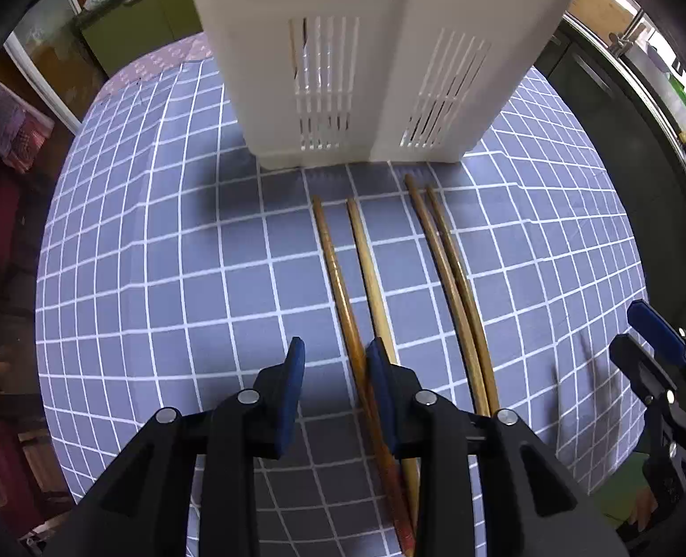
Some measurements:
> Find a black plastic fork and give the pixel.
I can't answer that: there isn't a black plastic fork in the photo.
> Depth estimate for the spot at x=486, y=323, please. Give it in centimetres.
Along the camera's viewing axis, the spot at x=486, y=323 is 14 cm out.
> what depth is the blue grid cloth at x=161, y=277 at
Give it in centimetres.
From the viewpoint of this photo, the blue grid cloth at x=161, y=277 is 13 cm away.
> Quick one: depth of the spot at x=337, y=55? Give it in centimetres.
The z-distance from the camera to the spot at x=337, y=55 is 8 cm.
